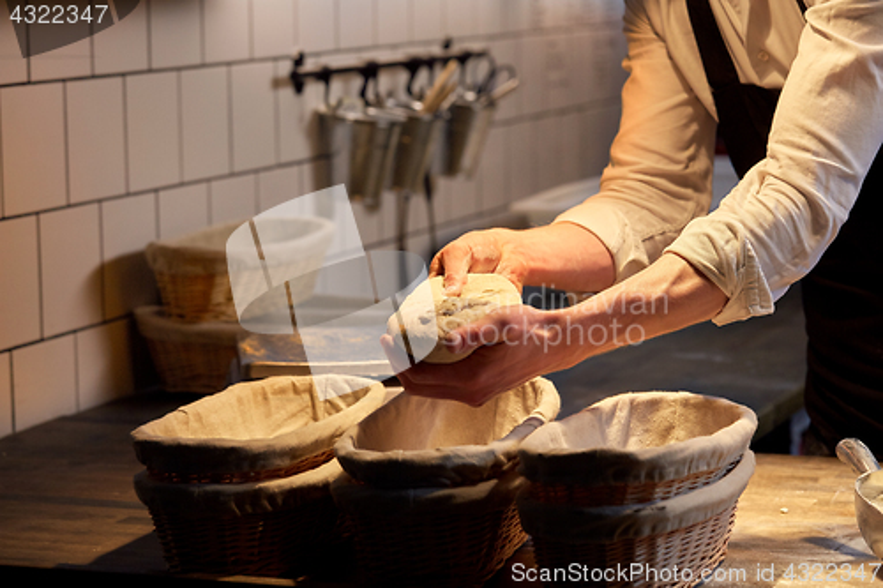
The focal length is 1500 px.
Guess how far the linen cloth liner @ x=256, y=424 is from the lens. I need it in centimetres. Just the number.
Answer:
143
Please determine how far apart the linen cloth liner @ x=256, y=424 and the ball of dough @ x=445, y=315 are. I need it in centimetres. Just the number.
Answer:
22
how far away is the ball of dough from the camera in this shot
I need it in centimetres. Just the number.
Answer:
136
